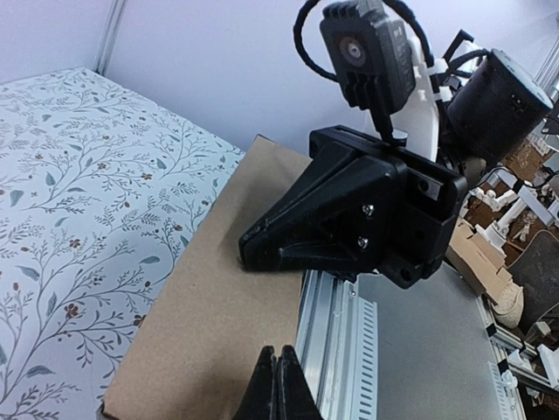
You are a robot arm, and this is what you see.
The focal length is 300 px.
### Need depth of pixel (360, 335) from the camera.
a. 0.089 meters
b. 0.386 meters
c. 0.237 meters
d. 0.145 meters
b. 0.386 meters

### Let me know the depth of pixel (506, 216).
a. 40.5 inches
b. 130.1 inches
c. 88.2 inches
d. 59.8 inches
a. 40.5 inches

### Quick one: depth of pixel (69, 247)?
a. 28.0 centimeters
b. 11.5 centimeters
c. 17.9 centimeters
a. 28.0 centimeters

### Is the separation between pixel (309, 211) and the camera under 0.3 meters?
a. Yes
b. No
a. Yes

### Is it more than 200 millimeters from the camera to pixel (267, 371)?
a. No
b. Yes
a. No

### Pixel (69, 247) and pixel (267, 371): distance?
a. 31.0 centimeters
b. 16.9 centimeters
a. 31.0 centimeters

